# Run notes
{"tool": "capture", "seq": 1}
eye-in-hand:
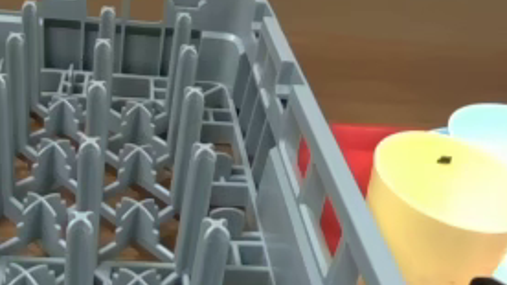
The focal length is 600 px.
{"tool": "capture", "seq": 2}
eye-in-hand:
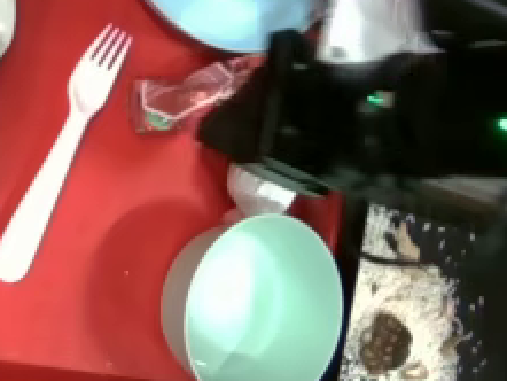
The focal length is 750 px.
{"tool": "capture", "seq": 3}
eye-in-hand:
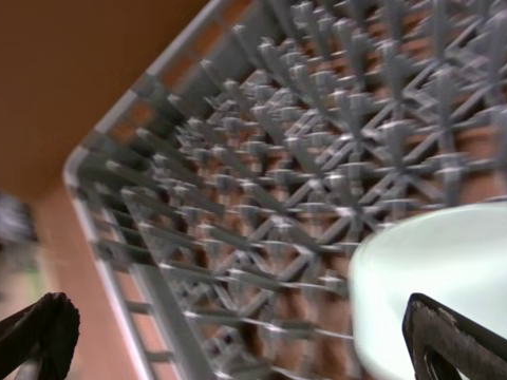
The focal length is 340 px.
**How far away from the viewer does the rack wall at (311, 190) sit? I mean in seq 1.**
0.288 m.

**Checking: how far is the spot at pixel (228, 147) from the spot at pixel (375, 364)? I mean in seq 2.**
0.249 m.

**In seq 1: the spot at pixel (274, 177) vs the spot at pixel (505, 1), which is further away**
The spot at pixel (505, 1).

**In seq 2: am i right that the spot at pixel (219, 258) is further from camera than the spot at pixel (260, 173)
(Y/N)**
Y.

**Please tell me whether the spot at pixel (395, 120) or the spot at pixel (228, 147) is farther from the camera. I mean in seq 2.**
The spot at pixel (228, 147).

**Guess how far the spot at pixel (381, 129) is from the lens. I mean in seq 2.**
0.345 m.

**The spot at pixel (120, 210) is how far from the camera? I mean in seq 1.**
0.330 m.

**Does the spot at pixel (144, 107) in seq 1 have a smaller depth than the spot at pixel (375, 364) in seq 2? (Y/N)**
Y.

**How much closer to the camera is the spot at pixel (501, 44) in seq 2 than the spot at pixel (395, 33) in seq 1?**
0.344 m.

